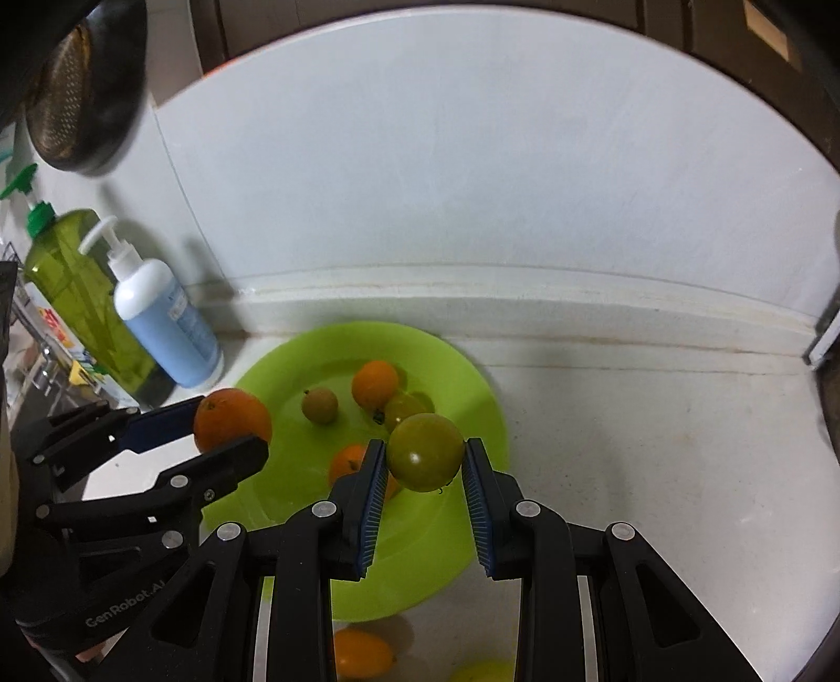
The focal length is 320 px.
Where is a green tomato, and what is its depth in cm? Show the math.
Position in the image: (424, 459)
Opposite edges: (390, 434), (459, 470)
Apparent span = √((459 − 390)² + (470 − 434)²) = 78 px
Real span ≈ 2.8 cm
Distance from the camera = focal length × real span ÷ apparent span = 320 × 2.8 ÷ 78 = 11.5 cm
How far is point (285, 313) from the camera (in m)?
0.277
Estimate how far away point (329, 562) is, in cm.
6.5
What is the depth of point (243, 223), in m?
0.218
